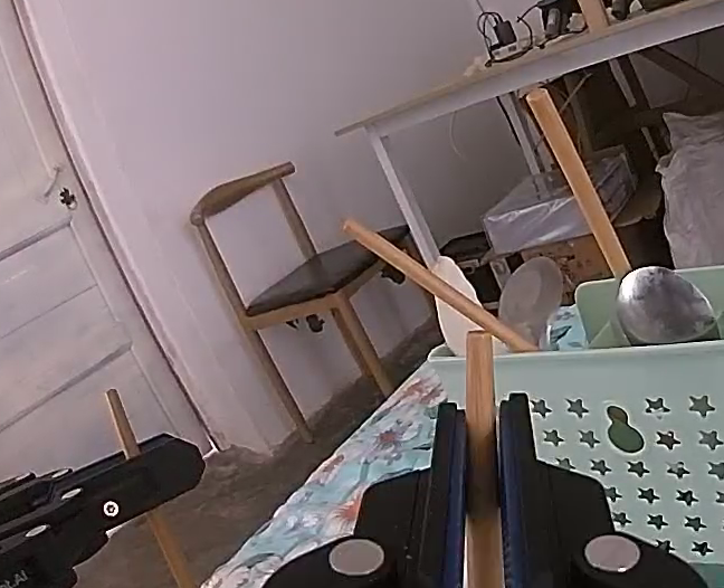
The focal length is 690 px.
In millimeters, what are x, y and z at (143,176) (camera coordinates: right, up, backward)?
(-600, 309, -1789)

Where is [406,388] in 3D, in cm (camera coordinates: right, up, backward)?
(4.0, -8.9, -64.4)

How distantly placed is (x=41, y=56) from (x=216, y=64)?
1.728 feet

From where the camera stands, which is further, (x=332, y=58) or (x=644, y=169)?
(x=332, y=58)

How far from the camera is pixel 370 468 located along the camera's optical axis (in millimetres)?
510

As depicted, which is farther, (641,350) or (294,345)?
(294,345)

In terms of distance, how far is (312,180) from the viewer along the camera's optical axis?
208.7 centimetres

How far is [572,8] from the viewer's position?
1.550m

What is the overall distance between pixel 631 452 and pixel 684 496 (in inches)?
1.25

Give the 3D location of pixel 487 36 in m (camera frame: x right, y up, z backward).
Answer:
(0.334, 0.712, -1.787)

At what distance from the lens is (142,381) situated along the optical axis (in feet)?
6.414

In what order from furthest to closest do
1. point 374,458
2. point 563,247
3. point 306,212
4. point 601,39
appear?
point 306,212
point 563,247
point 601,39
point 374,458

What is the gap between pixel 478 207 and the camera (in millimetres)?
2477

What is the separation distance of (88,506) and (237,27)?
78.98 inches

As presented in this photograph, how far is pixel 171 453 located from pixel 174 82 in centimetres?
180.9

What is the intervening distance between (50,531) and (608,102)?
2.183 m

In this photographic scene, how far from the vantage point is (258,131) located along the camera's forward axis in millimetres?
1998

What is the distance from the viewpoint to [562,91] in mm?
1923

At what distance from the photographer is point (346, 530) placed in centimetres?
43.6

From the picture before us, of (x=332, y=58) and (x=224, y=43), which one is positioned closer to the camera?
(x=224, y=43)

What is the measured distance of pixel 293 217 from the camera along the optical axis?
199.6 cm

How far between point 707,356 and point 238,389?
5.769 ft

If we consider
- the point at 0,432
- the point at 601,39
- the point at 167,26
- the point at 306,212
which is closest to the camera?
the point at 601,39
